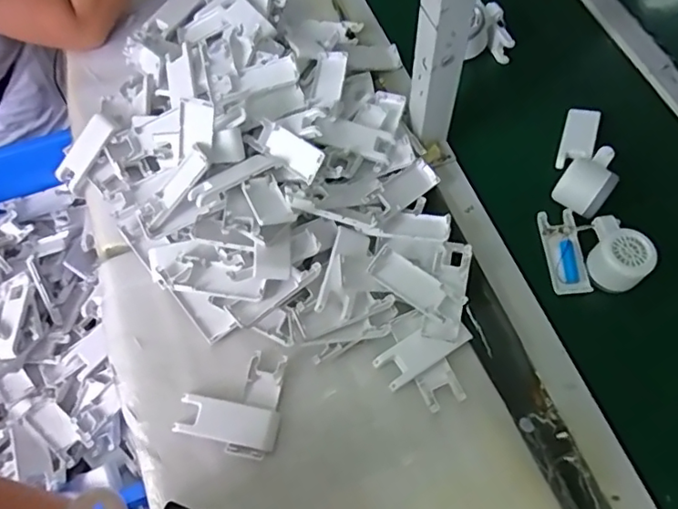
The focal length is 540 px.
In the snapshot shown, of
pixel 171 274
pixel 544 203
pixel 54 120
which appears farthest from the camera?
pixel 54 120

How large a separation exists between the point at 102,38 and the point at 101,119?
21.7 cm

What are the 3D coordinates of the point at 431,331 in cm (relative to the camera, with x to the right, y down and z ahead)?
(9.7, 8.1, 56.7)

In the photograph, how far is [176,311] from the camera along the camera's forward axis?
1.953ft

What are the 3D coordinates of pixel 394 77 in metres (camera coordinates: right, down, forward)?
(0.078, -0.250, 0.766)

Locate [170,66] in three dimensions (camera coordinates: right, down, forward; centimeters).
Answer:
(-22.0, -24.6, 70.6)

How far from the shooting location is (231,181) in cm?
59.7

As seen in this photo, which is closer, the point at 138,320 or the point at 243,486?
the point at 243,486

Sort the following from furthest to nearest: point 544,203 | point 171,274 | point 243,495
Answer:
1. point 544,203
2. point 171,274
3. point 243,495

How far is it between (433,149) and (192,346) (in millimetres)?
383

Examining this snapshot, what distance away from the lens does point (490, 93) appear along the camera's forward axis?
0.76 meters

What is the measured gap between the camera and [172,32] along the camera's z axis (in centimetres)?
78.3

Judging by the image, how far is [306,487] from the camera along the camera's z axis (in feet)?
1.72

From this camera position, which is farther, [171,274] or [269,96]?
[269,96]

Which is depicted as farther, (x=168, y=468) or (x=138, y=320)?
(x=138, y=320)

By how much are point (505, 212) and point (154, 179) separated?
423 millimetres

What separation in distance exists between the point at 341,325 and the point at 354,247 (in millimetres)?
89

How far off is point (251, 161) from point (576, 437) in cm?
45.3

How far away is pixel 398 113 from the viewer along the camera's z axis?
678 mm

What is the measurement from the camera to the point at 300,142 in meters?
0.62

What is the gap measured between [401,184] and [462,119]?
15.9 cm

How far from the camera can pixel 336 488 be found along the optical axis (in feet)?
1.71

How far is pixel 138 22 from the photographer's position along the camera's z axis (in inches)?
31.63
